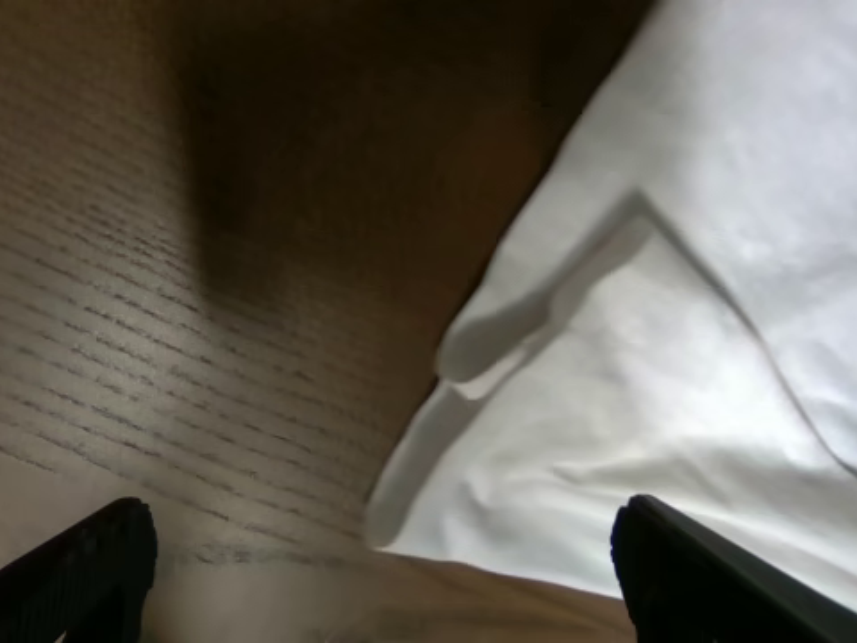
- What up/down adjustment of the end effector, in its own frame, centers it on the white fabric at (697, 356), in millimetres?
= 21 down
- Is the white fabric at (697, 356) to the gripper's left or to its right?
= right
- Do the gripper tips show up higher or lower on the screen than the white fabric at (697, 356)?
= lower
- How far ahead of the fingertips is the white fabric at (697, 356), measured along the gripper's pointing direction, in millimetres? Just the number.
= 95
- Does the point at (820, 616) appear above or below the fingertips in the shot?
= below
